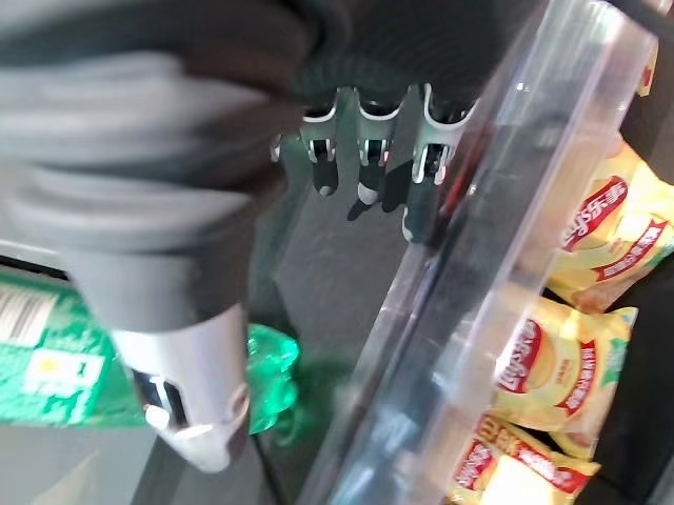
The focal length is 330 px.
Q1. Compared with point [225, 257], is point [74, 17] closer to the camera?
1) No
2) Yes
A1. 2) Yes

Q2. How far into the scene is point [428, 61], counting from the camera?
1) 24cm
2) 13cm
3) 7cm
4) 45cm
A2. 3) 7cm

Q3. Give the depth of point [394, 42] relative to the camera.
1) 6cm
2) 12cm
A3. 1) 6cm

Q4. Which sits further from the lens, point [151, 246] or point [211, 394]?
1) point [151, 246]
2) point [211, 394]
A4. 2) point [211, 394]

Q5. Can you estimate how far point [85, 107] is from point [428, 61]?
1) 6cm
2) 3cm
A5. 1) 6cm

